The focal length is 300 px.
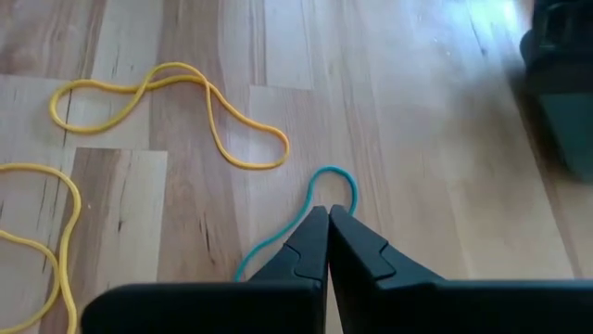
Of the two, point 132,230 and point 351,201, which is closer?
point 132,230

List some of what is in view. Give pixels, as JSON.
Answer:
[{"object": "blue-teal band", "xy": [331, 169]}, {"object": "strand", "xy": [253, 251]}]

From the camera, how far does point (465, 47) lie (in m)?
0.259

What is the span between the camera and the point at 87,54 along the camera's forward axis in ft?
0.561

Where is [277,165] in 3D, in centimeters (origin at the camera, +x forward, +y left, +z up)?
(17.7, 1.5, 0.1)

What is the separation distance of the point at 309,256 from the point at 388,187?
0.446 ft

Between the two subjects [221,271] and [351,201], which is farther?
[351,201]

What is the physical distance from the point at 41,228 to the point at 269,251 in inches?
4.20

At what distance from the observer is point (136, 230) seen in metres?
0.147

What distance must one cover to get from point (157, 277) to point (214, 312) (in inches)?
5.06

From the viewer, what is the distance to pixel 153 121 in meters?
0.167

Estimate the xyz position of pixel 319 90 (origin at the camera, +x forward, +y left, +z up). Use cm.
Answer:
(20.4, -1.1, 5.2)

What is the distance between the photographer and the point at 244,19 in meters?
0.208

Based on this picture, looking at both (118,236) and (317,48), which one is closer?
(118,236)

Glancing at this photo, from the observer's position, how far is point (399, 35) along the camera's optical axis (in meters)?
0.243

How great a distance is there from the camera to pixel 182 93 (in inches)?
7.00

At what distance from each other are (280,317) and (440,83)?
0.801ft

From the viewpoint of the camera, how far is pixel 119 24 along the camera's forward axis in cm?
18.3
